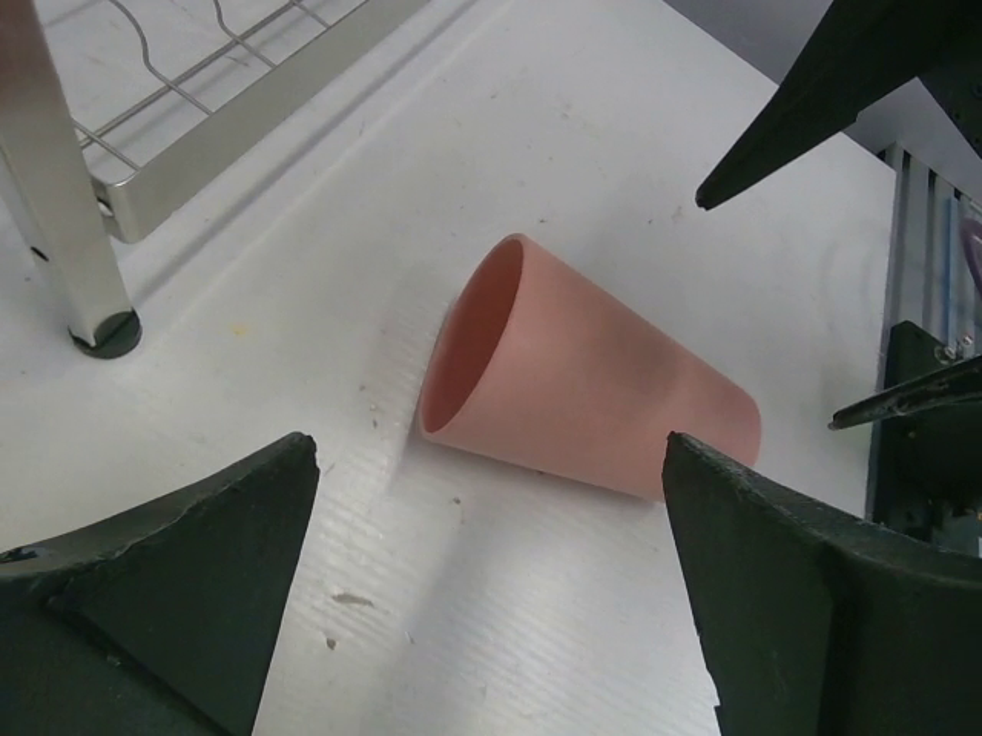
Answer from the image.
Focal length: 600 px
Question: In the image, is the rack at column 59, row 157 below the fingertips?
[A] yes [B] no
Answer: [B] no

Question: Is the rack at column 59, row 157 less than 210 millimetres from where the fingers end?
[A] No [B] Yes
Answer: [B] Yes

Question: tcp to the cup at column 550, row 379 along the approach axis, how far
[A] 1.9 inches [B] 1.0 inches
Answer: [A] 1.9 inches

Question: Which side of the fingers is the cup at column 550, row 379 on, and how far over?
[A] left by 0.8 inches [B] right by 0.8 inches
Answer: [B] right by 0.8 inches

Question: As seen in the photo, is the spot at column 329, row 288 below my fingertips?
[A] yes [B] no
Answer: [B] no

